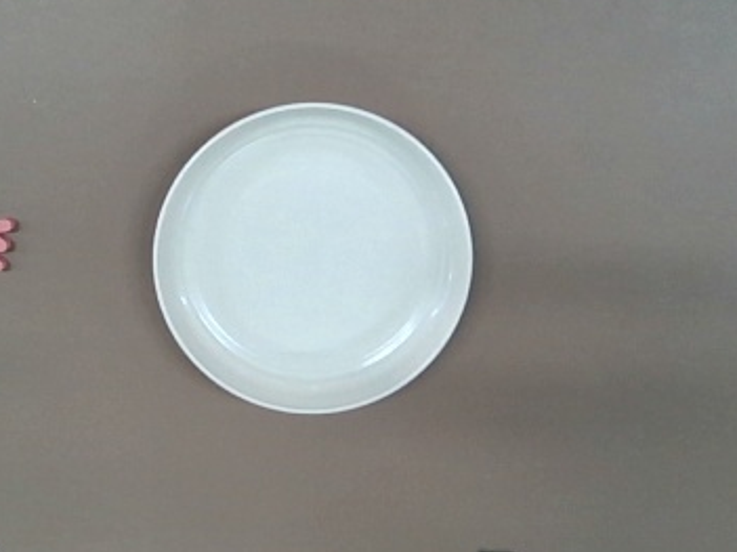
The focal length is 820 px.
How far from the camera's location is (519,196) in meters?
0.530

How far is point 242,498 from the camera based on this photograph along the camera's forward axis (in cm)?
56.5

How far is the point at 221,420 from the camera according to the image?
55.0 centimetres

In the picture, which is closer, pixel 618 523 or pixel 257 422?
pixel 257 422

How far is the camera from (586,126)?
52.3 cm

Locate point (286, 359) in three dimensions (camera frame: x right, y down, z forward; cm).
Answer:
(-5.5, 5.6, 53.6)

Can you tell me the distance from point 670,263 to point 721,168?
0.220 feet

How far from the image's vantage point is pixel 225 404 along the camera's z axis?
21.53 inches

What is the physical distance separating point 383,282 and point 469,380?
0.304 ft

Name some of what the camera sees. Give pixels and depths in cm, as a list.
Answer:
- beige plate (316, 255): 52.2 cm

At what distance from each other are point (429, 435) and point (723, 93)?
0.289 metres

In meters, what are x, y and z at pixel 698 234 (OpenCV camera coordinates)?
(0.212, -0.027, 0.545)

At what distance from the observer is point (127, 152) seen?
50.2 centimetres

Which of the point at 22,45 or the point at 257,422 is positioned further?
the point at 257,422

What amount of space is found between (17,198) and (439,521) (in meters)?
0.362

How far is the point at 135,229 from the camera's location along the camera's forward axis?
1.685 ft

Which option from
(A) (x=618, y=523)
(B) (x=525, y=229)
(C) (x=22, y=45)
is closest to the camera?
(C) (x=22, y=45)

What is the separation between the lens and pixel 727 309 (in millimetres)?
559
